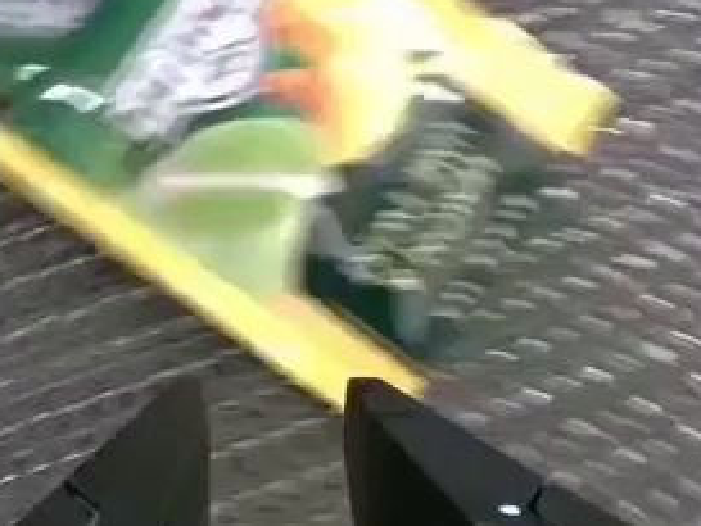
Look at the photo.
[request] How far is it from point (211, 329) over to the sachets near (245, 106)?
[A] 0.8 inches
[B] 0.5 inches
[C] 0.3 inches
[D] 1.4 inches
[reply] [D] 1.4 inches
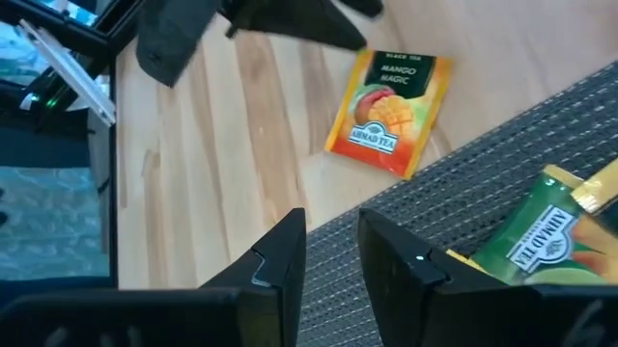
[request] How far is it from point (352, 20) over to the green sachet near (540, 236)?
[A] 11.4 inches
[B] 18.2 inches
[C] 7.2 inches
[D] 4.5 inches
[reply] [C] 7.2 inches
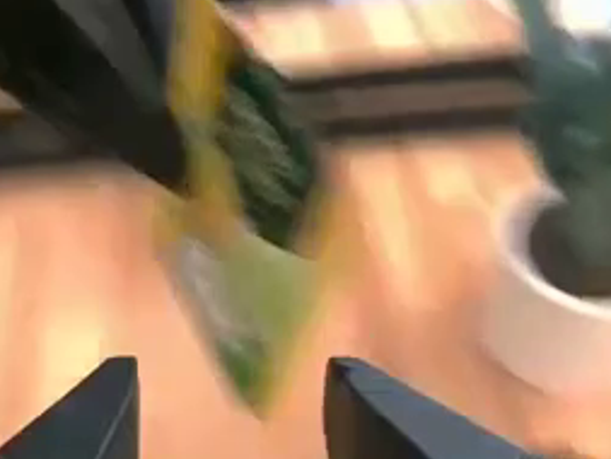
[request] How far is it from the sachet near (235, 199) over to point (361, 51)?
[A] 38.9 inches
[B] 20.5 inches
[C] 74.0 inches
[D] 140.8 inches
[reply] [B] 20.5 inches
